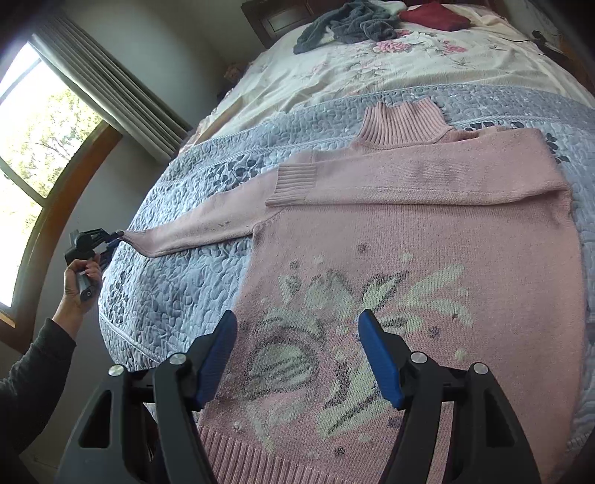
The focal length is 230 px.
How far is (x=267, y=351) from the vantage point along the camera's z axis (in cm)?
24.0

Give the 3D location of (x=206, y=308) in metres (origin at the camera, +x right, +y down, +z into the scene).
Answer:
(-0.137, 0.082, 0.320)

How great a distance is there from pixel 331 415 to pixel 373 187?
28.4 centimetres

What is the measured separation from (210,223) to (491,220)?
470 millimetres

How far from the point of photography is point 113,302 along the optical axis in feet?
1.550

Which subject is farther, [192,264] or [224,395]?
[192,264]

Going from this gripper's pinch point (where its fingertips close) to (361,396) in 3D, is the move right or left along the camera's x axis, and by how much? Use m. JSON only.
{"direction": "right", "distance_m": 0.059}

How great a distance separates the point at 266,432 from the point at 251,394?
50 millimetres

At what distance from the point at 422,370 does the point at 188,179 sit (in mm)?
683

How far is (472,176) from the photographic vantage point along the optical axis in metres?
0.223

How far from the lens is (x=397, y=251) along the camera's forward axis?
0.782ft

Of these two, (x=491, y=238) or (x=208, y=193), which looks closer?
(x=491, y=238)

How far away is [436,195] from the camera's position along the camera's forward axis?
24.4 centimetres

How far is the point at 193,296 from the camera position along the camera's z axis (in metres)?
0.349

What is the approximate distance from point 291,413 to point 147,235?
0.555 metres

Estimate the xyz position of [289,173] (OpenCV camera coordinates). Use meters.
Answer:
(-0.015, -0.142, 0.387)

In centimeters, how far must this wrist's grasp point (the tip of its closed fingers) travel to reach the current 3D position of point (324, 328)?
11.5

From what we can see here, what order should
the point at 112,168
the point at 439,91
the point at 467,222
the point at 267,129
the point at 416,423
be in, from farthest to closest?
1. the point at 112,168
2. the point at 267,129
3. the point at 439,91
4. the point at 467,222
5. the point at 416,423

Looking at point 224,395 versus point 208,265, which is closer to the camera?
point 224,395

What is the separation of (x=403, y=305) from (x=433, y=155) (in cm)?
23.6

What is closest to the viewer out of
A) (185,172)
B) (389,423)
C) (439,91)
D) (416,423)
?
(416,423)

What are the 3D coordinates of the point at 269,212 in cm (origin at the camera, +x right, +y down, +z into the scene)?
(-4.6, -6.8, 36.5)

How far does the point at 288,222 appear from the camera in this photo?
33.4 centimetres

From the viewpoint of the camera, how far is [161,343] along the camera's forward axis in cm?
33.8

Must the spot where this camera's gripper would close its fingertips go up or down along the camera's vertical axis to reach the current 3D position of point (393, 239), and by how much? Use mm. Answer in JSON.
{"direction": "up", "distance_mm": 52}

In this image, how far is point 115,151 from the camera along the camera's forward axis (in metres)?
0.938

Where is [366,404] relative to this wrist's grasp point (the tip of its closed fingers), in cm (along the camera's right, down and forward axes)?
(6.3, 10.4, 4.3)
